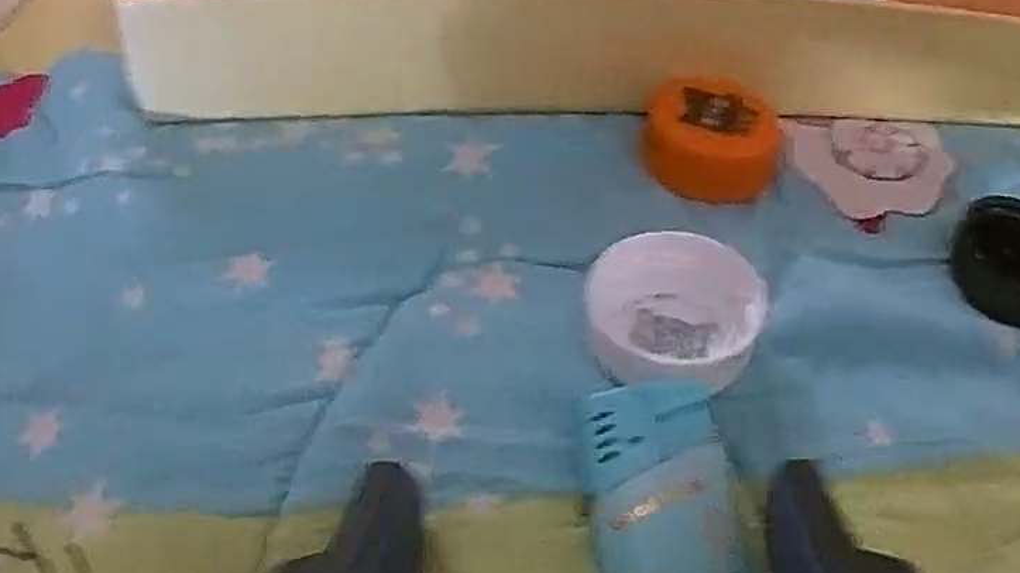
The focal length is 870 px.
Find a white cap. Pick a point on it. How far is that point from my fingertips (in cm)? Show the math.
Where the fingertips would meet: pixel (595, 483), depth: about 13.1 cm
White cap: pixel (673, 309), depth: about 14.8 cm
Ahead = object depth - fingertip depth = 14.8 - 13.1 = 1.7 cm
Right of the fingertips: about 1.3 cm
Down from the fingertips: about -2.6 cm
Distance = sqrt(ahead^2 + right^2 + down^2) = sqrt(1.7^2 + 1.3^2 + (-2.6)^2) = 3.4 cm
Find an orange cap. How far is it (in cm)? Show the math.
Position in the image: (711, 137)
Opposite edges: (642, 140), (783, 140)
Size in pixels = 783 - 642 = 141 px
True size: about 3.1 cm
Depth = focal length * true size / size in pixels = 870 * 3.1 / 141 = 19.1 cm
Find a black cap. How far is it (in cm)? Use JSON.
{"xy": [1017, 260], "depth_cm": 16.9}
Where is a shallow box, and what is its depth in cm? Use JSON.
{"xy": [646, 68], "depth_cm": 19.3}
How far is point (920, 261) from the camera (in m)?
0.176
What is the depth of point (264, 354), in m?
0.142
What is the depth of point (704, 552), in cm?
11.6
